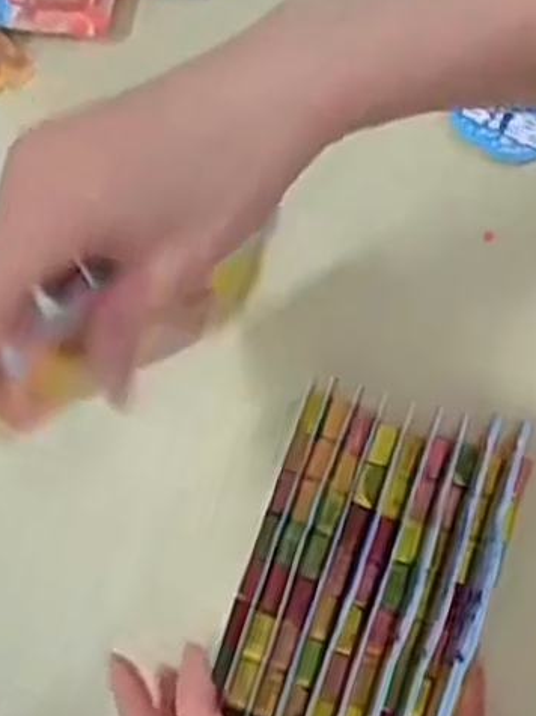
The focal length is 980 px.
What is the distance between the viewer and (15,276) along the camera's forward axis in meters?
0.293

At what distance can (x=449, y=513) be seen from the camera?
1.218 feet

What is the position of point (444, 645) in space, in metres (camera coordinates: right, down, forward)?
(0.063, 0.102, 0.355)

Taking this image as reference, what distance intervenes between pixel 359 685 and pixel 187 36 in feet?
1.061

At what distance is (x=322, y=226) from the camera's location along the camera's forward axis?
1.457 ft

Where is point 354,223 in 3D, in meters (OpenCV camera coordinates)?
(0.039, -0.061, 0.446)

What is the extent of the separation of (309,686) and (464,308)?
0.591 ft

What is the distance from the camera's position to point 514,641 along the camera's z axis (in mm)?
395

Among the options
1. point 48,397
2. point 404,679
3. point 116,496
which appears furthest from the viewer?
point 116,496

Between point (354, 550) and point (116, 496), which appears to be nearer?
point (354, 550)

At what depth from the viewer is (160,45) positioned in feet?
1.623

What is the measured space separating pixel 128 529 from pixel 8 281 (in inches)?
6.79

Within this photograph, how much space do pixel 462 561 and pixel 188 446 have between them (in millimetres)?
137

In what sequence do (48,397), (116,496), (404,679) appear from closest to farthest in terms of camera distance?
(48,397), (404,679), (116,496)

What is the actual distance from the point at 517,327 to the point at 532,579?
110mm

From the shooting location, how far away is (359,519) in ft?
1.223

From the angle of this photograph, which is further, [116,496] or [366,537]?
[116,496]

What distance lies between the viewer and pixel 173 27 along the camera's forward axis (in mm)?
496

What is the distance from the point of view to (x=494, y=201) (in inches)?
17.77

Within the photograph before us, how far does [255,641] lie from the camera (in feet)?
1.183

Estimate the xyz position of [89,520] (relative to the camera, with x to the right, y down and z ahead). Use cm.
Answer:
(-7.9, 7.2, 43.3)

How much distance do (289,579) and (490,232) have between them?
18.6cm

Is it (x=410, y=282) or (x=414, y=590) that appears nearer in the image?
(x=414, y=590)
